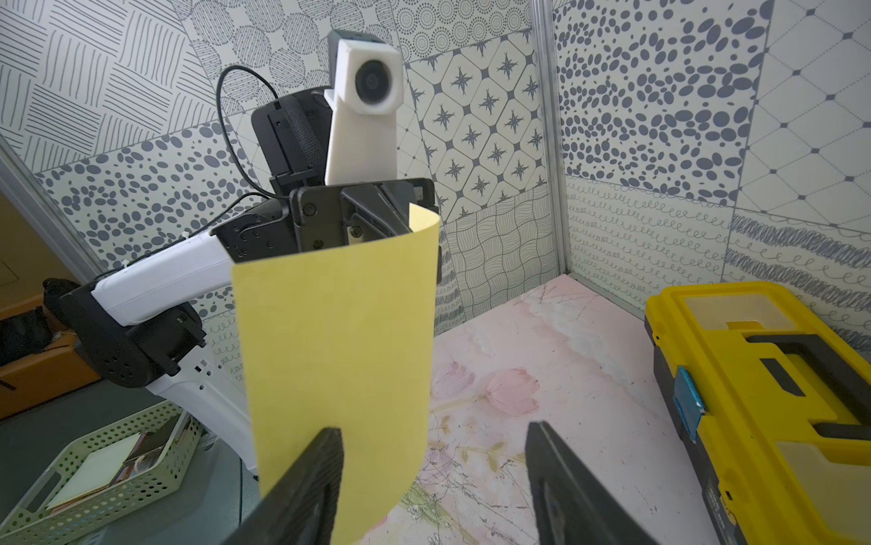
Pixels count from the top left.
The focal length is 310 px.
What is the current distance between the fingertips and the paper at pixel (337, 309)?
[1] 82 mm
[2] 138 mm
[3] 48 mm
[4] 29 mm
[3] 48 mm
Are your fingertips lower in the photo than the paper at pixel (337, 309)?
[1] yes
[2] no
[1] yes
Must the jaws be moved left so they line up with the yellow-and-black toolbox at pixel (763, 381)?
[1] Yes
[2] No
[2] No
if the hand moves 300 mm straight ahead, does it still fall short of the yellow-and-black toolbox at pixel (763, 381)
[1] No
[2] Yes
[1] No
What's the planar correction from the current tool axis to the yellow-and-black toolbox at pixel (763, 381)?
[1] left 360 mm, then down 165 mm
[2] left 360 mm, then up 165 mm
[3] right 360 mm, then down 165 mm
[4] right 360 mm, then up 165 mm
[3] right 360 mm, then down 165 mm
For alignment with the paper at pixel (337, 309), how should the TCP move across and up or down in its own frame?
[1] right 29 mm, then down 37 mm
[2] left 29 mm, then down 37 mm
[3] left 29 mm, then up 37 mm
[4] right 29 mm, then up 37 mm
[3] left 29 mm, then up 37 mm
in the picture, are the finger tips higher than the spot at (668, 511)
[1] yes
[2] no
[1] yes
